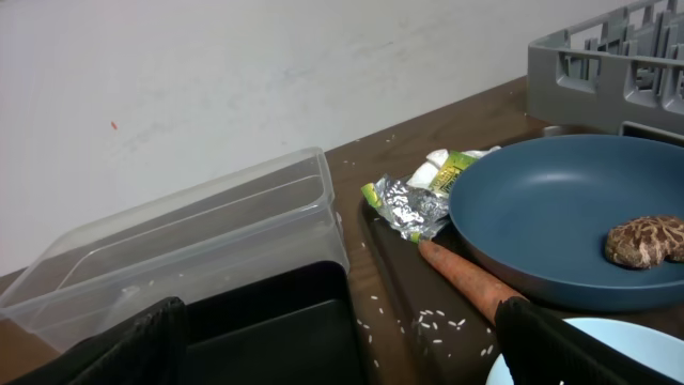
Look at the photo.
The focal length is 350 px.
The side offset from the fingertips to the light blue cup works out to 156 mm to the right.
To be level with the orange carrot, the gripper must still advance 133 mm.
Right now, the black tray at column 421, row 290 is 224 mm from the gripper tips.
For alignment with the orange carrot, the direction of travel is right.
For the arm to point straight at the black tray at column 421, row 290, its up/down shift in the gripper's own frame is 137 mm down.
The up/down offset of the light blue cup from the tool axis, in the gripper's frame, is 76 mm down.
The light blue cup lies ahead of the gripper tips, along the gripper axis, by 54 mm.
